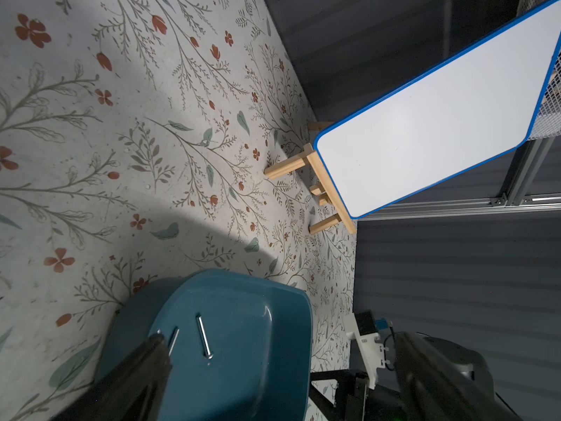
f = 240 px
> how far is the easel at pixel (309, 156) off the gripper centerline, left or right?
Best guess: 4.1 cm to the right.
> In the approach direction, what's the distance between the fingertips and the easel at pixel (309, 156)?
24.9 cm along the approach axis.
